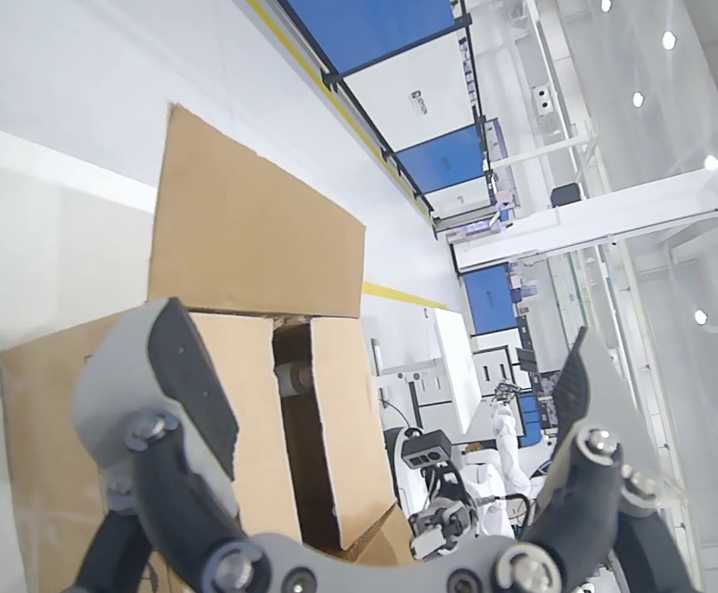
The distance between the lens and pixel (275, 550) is 0.06 meters.
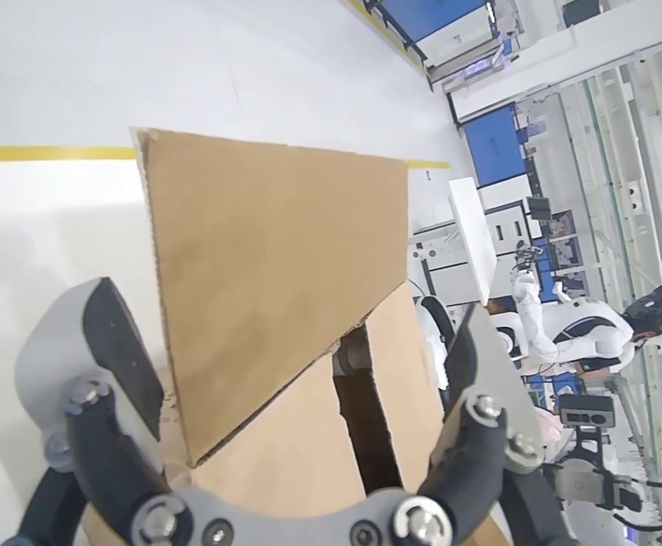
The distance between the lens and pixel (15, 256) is 0.21 meters.
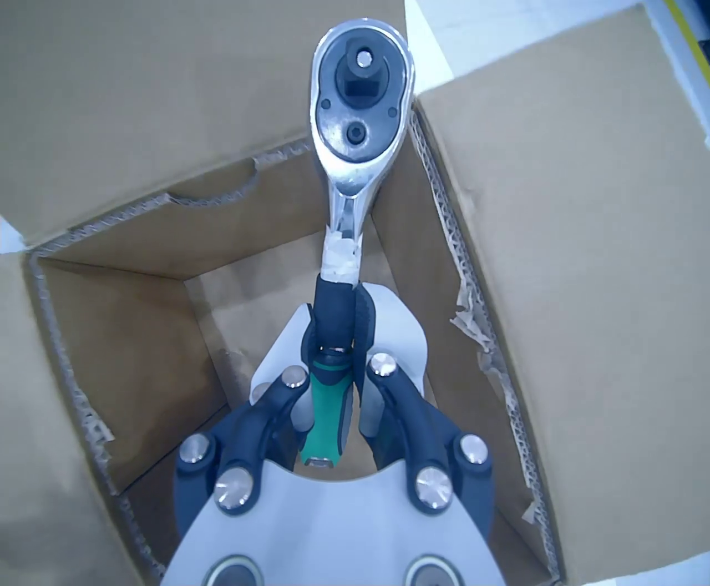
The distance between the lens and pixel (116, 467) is 0.15 meters.
